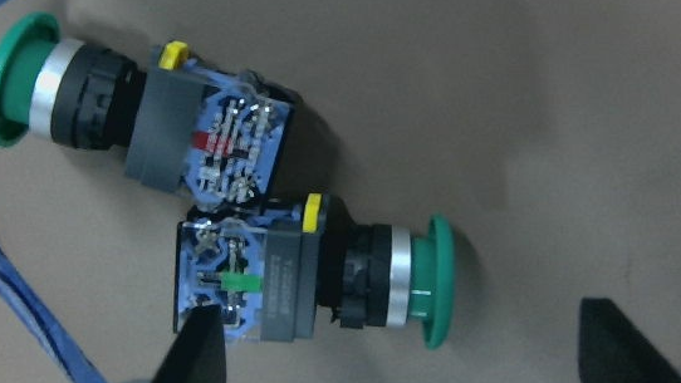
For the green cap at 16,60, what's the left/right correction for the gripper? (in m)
To line the gripper up with the green cap at 16,60, it needs to move 0.098 metres to the left.
